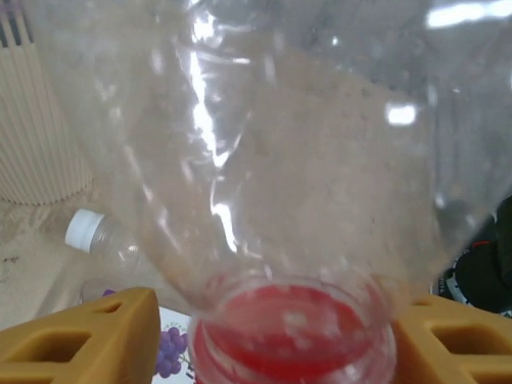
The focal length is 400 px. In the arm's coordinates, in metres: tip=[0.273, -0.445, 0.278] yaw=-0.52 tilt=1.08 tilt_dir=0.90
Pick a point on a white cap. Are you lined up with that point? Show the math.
White cap: pixel (84, 225)
Going straight down, the gripper lands at: (172, 382)
Gap right in the picture ~ -0.079 m
Gap up in the picture ~ 0.101 m
Picture right, in the arm's axes = (cos(yaw), sin(yaw)) = (cos(-0.52), sin(-0.52)) = (0.868, -0.497)
Picture up, in the arm's axes = (-sin(yaw), cos(yaw)) = (0.497, 0.868)
Move = gap right * picture right + gap up * picture up = -0.079 * (0.868, -0.497) + 0.101 * (0.497, 0.868) = (-0.018, 0.127) m
Target = tip + move = (0.273, -0.445) + (-0.018, 0.127) = (0.255, -0.318) m
Distance to move = sqrt((-0.018)**2 + 0.127**2) = 0.128 m
Lined up (within 0.02 m)? 0.128 >= 0.02, so no
